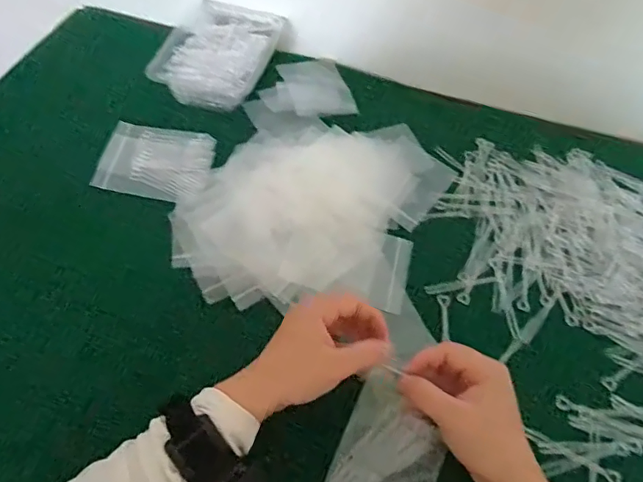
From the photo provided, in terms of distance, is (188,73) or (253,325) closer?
(253,325)

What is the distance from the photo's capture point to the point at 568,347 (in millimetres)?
490

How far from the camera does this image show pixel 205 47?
2.085ft

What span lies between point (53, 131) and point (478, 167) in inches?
20.56

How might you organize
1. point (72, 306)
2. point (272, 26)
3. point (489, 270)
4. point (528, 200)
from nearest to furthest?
point (72, 306), point (489, 270), point (528, 200), point (272, 26)

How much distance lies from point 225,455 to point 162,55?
486 millimetres

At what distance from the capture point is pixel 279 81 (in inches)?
25.78

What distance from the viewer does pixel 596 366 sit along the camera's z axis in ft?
1.556

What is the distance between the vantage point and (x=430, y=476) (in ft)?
1.307

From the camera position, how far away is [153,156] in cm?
57.0

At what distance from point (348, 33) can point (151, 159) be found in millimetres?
544

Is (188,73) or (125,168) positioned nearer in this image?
(125,168)

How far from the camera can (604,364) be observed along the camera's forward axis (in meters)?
0.473

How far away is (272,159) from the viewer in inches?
21.62

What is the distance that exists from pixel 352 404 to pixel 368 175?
0.256 meters

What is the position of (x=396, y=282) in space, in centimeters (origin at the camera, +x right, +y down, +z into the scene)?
(7.2, 4.0, 49.0)

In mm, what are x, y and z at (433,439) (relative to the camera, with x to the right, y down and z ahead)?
(88, 156, 404)

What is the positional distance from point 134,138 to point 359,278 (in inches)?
12.50

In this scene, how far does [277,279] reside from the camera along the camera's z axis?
1.570ft

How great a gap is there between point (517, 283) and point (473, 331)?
0.245 feet

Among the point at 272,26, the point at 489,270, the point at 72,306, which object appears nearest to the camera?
the point at 72,306

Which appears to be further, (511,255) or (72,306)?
(511,255)

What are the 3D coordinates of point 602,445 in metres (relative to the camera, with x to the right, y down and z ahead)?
(0.228, 0.167, 0.425)
